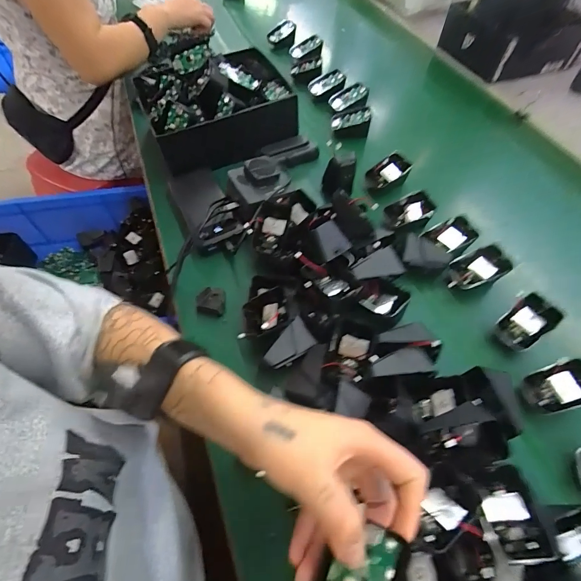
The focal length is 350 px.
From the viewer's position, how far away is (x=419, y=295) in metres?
0.46

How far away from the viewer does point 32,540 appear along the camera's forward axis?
174 millimetres

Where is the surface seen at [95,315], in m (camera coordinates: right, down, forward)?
(-0.179, 0.023, 0.319)

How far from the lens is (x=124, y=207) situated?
2.791 ft

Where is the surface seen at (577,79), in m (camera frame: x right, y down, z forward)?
(0.595, -0.438, 0.724)

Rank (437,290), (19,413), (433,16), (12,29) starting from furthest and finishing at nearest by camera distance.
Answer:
(433,16) > (12,29) > (437,290) > (19,413)

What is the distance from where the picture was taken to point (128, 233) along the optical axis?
781mm

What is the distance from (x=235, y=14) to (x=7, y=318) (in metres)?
1.11

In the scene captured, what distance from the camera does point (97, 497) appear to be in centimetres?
22.0

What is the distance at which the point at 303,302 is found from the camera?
42.6cm

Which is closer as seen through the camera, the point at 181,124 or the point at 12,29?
the point at 181,124

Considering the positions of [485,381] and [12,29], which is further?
[12,29]

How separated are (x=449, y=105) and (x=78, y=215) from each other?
951mm

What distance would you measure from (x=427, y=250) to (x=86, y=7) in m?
0.69

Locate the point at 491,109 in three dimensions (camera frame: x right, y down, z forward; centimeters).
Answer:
(44.8, -40.3, 77.8)

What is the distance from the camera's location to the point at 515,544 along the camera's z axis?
0.894 feet

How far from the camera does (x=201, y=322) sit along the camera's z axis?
449 mm

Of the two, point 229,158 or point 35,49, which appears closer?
point 229,158

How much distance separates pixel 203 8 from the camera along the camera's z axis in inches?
30.30

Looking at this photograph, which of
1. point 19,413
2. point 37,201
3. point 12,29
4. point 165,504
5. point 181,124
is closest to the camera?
point 19,413

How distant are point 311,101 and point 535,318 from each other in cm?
57.2

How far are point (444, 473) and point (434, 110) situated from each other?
927mm

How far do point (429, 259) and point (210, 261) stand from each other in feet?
0.96
